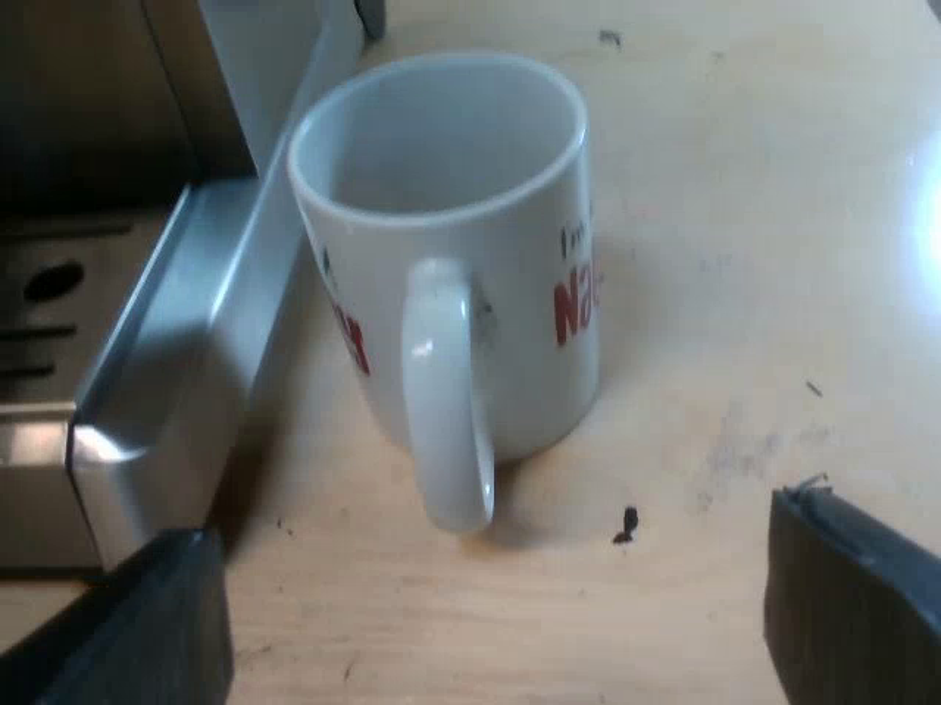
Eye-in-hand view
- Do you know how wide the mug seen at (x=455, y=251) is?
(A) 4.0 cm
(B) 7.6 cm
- (B) 7.6 cm
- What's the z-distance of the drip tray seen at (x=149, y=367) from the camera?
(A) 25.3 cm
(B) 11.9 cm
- (A) 25.3 cm
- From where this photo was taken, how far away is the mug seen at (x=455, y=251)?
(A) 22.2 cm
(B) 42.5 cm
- (A) 22.2 cm
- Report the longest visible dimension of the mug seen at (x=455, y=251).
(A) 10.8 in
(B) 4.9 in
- (B) 4.9 in
